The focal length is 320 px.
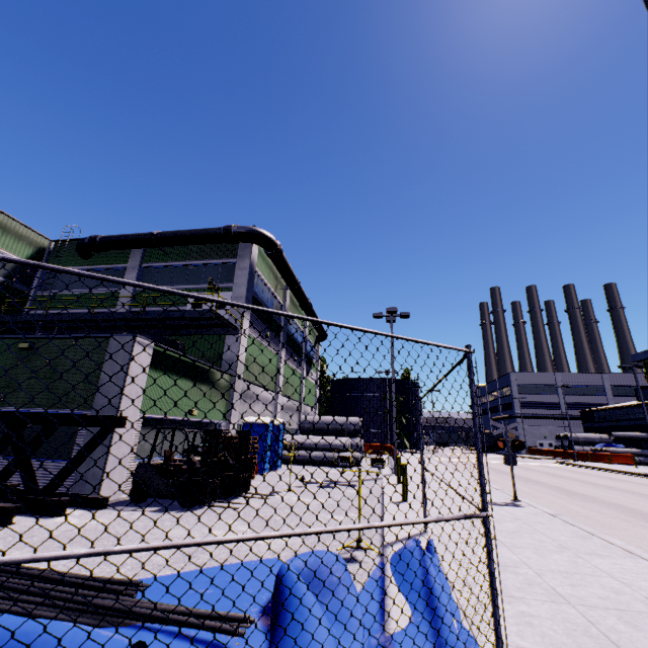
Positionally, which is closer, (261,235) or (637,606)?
(637,606)

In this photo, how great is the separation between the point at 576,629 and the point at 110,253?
27950 mm

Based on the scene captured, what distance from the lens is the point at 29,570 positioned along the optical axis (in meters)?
4.77

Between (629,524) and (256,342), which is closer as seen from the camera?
(629,524)

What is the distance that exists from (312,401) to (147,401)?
94.9 ft

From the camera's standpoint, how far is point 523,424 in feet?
200

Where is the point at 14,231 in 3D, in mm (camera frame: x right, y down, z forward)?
(-20988, -6286, 21984)

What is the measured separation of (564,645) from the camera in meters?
3.54

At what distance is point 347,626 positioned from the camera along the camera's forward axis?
373 centimetres

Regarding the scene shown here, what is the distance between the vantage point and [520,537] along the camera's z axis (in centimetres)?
747

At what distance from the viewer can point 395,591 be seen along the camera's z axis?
15.1ft

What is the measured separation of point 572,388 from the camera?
61.6m

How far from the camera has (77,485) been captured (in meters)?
9.57

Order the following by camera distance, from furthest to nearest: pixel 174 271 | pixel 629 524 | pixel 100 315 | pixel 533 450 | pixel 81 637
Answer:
1. pixel 533 450
2. pixel 174 271
3. pixel 100 315
4. pixel 629 524
5. pixel 81 637

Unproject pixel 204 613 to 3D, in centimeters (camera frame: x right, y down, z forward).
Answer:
(-134, 322, 361)

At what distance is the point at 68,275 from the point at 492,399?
80.1 meters

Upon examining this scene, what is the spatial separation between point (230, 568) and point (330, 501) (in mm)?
6526

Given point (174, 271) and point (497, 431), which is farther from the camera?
point (174, 271)

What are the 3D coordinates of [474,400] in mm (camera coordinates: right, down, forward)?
(1604, 816, 3457)

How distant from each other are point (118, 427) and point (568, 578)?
1093 cm

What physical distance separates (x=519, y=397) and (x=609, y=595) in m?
64.2

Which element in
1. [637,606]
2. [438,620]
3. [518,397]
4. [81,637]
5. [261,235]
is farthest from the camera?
[518,397]

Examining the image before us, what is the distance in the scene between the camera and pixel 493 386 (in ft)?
242
